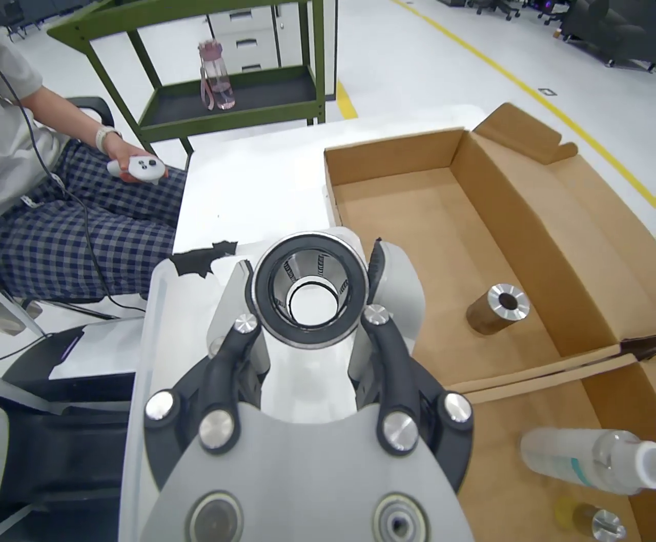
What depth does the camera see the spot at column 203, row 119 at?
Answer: approx. 813 millimeters
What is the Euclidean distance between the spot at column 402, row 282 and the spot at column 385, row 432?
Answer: approx. 58 millimeters
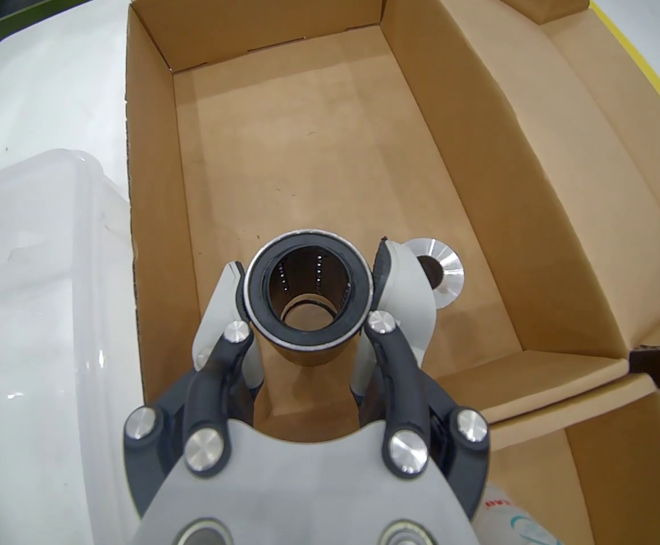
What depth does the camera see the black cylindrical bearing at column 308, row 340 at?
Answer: approx. 99 millimeters
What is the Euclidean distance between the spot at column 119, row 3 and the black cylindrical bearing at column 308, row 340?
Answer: approx. 448 millimeters
